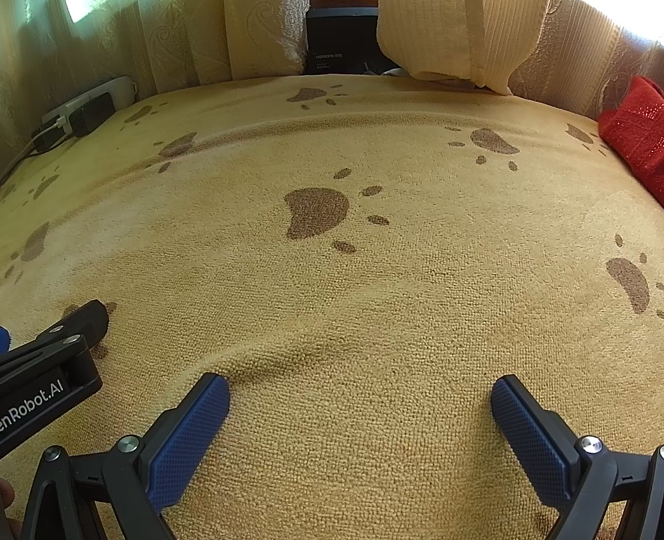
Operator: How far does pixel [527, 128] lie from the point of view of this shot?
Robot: About 9.5 inches
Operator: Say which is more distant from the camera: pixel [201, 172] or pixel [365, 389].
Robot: Pixel [201, 172]
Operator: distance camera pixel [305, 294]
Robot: About 5.5 inches
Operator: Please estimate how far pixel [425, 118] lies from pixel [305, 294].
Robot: About 7.5 inches
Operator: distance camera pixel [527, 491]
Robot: About 3.1 inches
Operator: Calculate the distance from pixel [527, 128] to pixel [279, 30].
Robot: About 10.8 inches
